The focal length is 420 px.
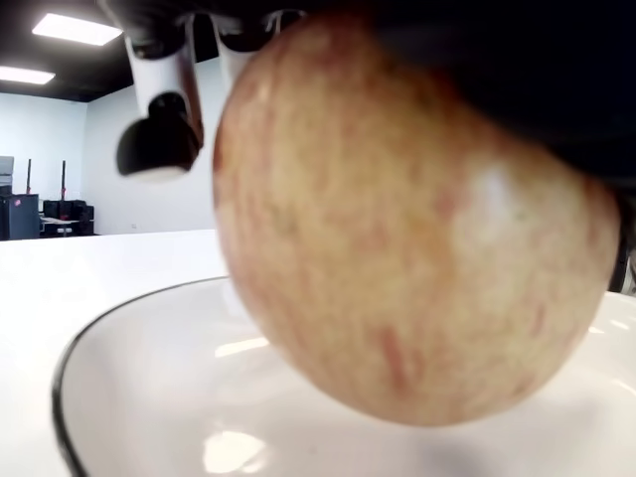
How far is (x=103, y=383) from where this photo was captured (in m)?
0.070

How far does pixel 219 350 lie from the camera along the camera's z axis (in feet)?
0.389

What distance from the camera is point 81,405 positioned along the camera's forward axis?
54mm

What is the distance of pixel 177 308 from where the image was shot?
0.114 metres

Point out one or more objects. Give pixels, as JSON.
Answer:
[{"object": "apple", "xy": [397, 239]}]

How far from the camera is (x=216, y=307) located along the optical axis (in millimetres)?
128

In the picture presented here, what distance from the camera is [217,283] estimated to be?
13.6 centimetres

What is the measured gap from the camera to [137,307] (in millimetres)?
99

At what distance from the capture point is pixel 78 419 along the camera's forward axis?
49mm
